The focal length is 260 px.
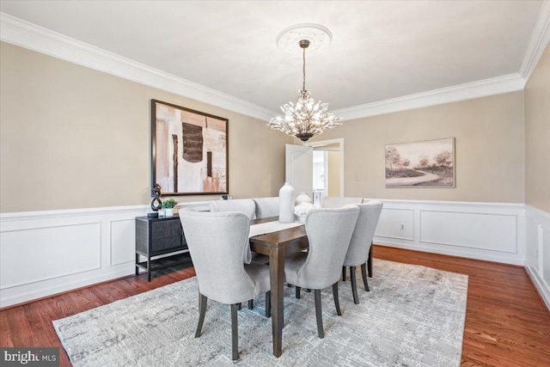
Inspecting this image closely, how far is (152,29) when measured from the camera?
2482 mm

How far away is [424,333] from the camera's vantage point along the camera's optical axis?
6.29 ft

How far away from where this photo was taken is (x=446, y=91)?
159 inches

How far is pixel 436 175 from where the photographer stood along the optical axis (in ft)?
13.7

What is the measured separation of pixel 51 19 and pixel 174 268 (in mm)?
2937

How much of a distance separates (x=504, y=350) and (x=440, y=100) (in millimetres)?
3592

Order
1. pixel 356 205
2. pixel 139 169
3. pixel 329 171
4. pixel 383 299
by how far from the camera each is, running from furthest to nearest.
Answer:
pixel 329 171
pixel 139 169
pixel 383 299
pixel 356 205

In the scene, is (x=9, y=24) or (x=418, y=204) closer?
(x=9, y=24)

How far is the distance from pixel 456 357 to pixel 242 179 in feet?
12.1

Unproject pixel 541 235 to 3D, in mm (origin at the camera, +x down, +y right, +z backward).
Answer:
(523, 2708, -2607)

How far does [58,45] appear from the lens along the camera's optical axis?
263cm

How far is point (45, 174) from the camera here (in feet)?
8.35

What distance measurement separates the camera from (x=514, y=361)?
1.64 m

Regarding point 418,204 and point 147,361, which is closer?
point 147,361

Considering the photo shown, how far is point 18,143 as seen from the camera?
2398mm

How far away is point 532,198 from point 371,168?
7.28 ft

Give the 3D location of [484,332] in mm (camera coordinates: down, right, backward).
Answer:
(1134, 1597, -1960)

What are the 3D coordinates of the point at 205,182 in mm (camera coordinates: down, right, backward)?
(-13, -1086, -4031)

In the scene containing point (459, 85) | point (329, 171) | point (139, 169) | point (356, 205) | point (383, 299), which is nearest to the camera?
point (356, 205)

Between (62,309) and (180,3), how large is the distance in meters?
2.87

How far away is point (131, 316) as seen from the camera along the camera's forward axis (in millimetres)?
2158

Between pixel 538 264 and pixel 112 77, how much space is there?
5.21m

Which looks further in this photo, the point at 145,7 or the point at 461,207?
the point at 461,207
